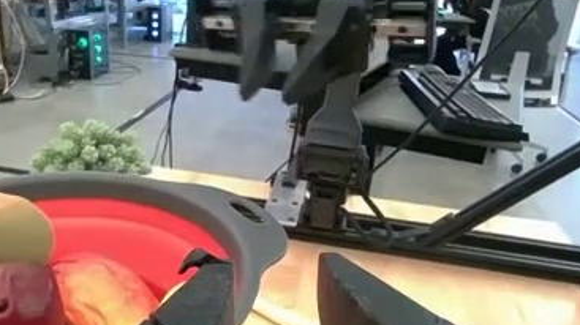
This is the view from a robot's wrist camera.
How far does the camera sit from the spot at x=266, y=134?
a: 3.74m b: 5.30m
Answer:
a
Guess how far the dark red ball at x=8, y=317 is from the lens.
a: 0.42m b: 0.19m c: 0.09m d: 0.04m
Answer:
b
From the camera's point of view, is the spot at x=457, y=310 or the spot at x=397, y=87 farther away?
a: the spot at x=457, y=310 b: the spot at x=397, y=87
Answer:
b
